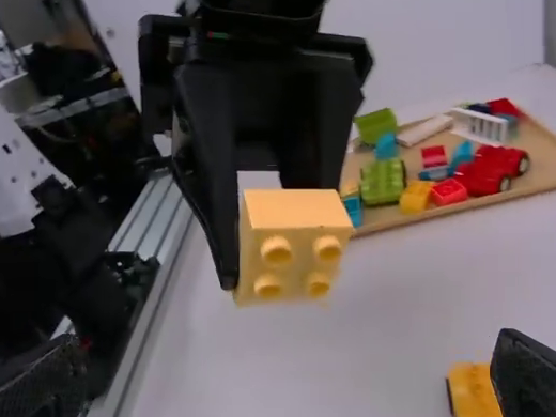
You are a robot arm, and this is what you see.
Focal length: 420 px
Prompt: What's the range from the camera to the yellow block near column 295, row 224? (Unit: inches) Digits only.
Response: 4.8

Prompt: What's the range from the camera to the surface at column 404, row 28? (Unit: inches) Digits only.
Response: 29.7

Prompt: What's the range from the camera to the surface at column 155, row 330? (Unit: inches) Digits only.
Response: 19.6

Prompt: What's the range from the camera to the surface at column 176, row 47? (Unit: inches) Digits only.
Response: 6.5

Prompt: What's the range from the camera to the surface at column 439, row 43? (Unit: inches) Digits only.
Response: 30.1

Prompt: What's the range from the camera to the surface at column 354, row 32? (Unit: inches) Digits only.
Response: 30.0

